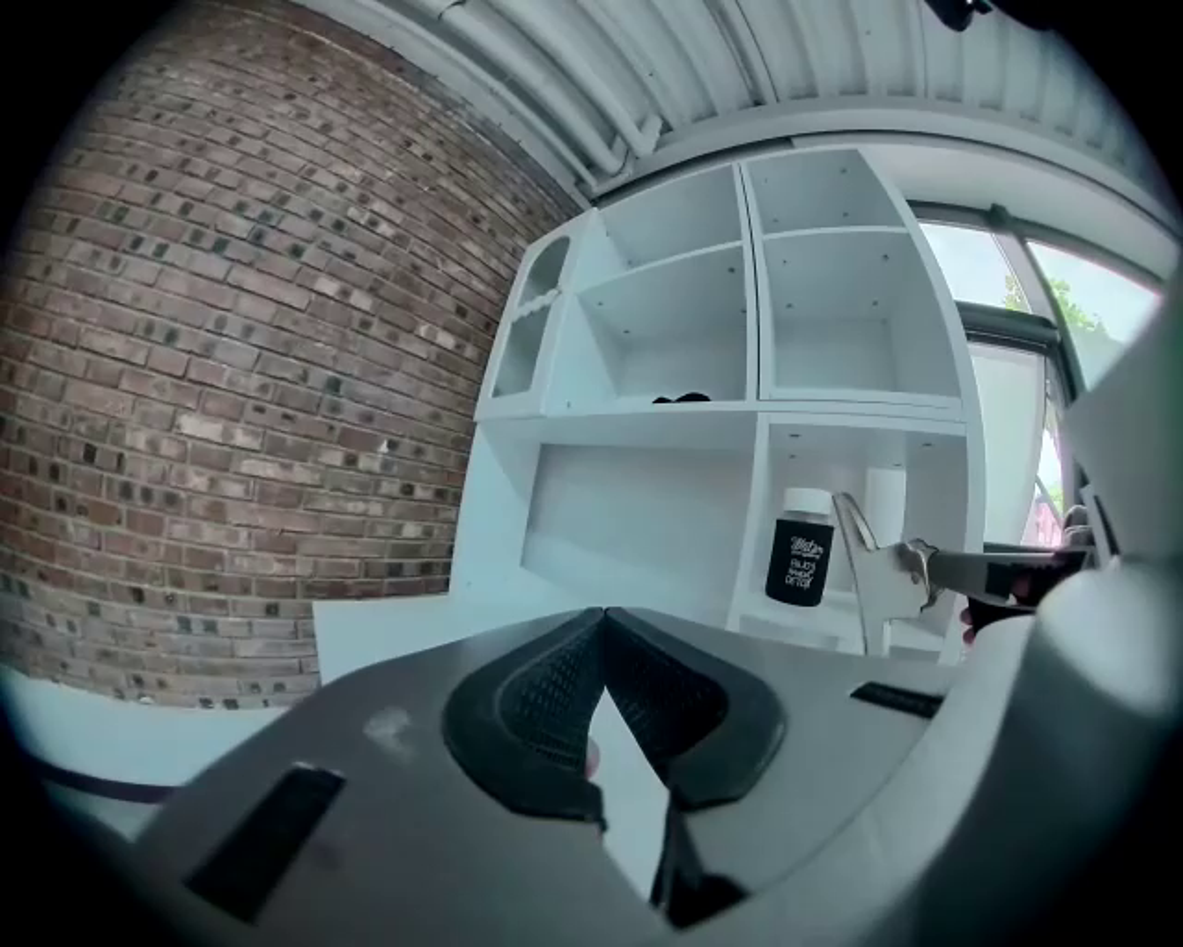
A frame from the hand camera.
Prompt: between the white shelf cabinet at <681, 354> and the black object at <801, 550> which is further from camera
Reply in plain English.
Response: Out of the white shelf cabinet at <681, 354> and the black object at <801, 550>, the one further from the camera is the white shelf cabinet.

